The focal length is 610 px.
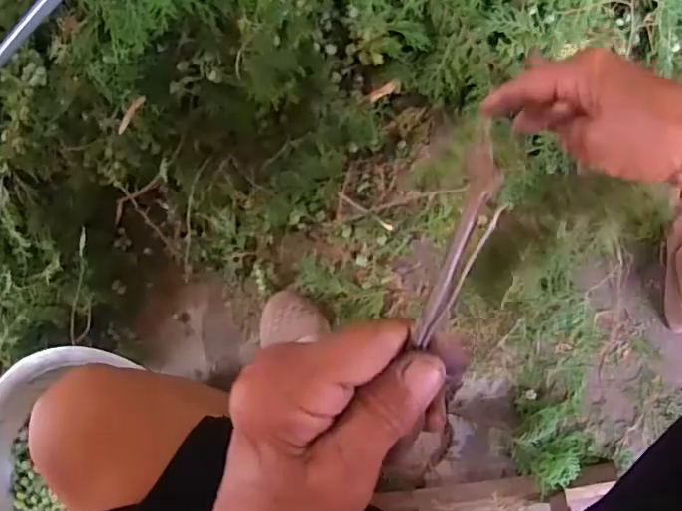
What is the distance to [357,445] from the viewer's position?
207 mm

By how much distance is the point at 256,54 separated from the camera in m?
0.661

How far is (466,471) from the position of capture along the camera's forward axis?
0.729 meters

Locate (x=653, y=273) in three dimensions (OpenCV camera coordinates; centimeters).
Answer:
(38.5, 2.8, 68.4)

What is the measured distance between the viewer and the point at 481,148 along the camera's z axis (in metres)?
0.760

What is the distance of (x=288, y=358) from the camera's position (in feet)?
0.690

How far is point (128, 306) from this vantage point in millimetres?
870

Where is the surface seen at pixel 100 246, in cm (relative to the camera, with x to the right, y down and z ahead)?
(-35.4, -1.0, 85.6)

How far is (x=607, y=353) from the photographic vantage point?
692 mm

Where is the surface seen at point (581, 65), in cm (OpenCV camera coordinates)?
(13.1, -9.9, 29.9)

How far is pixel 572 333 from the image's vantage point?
2.317ft

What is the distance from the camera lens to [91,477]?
37.6 centimetres
